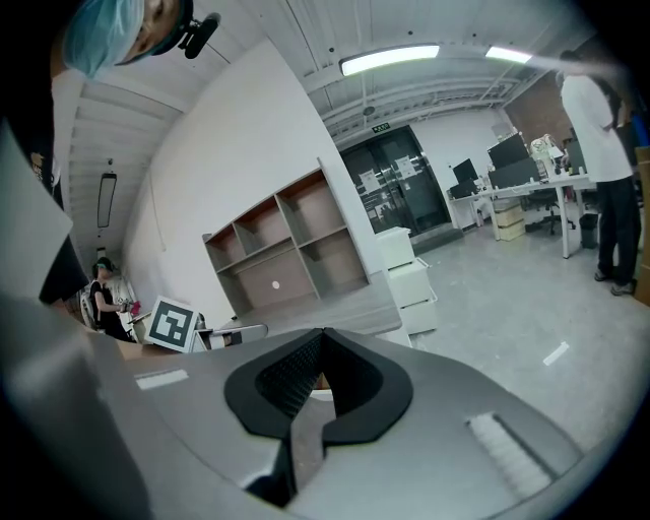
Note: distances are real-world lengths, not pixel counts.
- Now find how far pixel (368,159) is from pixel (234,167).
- 321.4 cm
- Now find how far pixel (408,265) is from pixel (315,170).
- 95.0 cm
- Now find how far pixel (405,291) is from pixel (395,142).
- 353.5 cm
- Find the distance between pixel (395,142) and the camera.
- About 290.2 cm from the camera.
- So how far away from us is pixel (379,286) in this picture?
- Its depth is about 57.9 cm.
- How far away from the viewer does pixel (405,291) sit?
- Depth: 101.9 cm.
